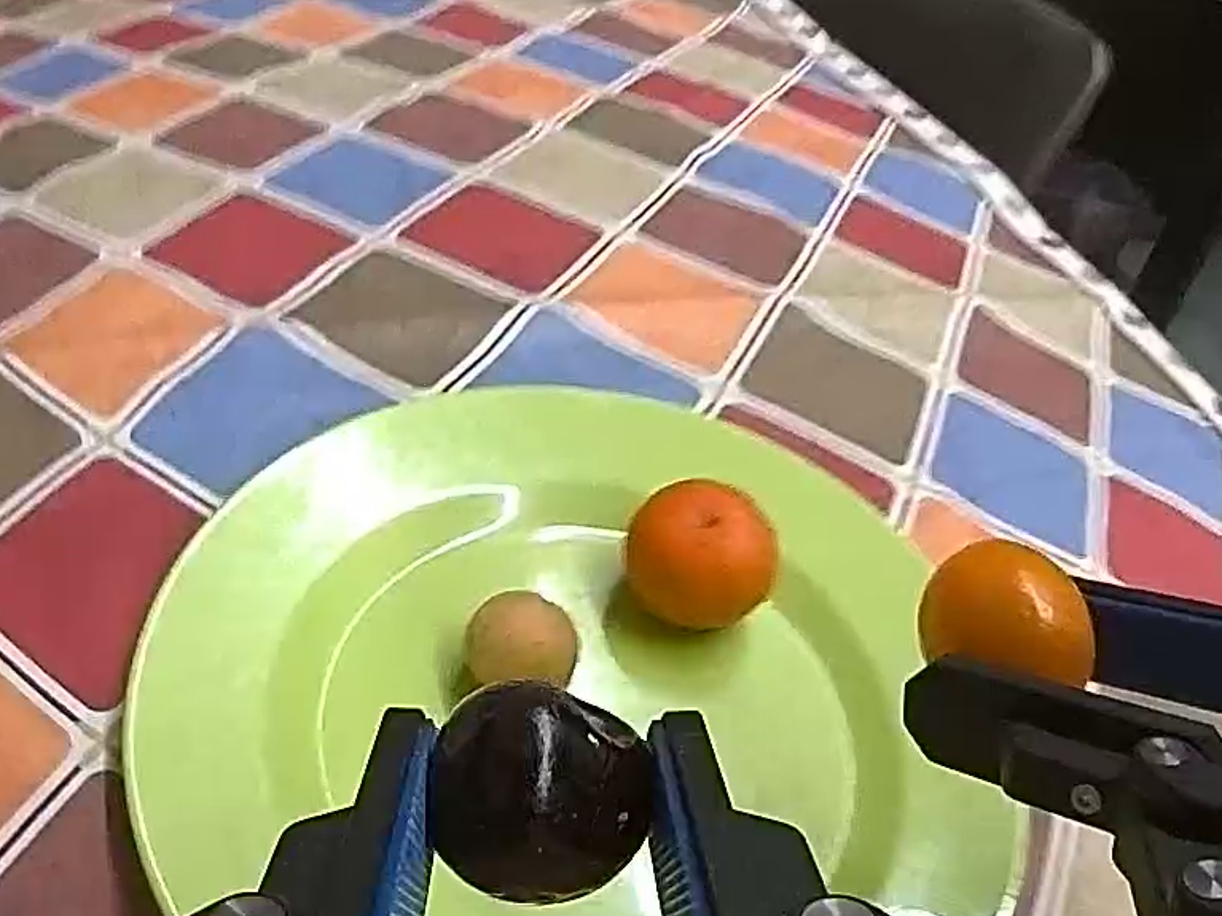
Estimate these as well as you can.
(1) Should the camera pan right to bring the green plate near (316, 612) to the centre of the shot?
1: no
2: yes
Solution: 1: no
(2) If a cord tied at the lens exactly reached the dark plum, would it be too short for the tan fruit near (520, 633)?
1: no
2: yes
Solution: 2: yes
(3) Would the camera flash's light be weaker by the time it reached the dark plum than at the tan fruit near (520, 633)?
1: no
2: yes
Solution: 1: no
